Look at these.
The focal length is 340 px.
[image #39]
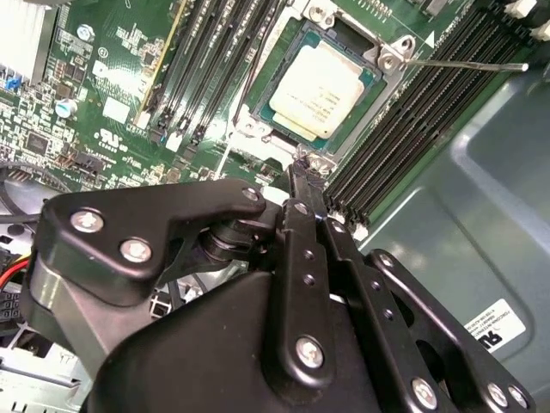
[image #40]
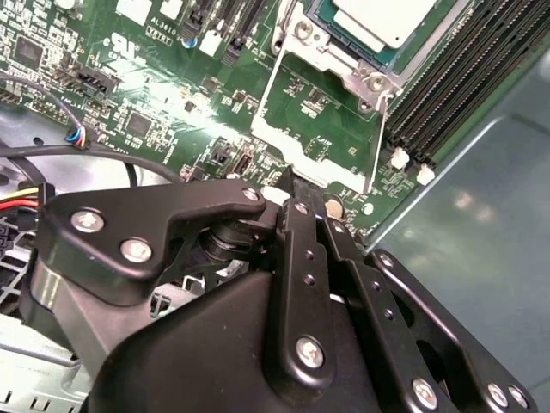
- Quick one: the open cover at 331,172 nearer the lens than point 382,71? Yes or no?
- No
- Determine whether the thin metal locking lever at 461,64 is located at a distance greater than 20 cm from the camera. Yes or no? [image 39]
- No
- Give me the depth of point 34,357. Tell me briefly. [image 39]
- Somewhere near 20.5 cm.
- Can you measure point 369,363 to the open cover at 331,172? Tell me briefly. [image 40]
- About 14.2 cm.
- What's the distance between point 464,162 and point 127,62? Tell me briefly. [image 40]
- Straight line: 19.1 cm.
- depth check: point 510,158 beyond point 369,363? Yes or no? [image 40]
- Yes
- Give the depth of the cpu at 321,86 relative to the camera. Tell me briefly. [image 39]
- Around 18.6 cm.
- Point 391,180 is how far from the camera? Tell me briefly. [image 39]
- Roughly 22.5 cm from the viewpoint.
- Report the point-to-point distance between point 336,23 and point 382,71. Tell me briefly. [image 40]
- Roughly 3.4 cm in a straight line.
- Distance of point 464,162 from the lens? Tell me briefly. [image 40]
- 19.5 cm, roughly.
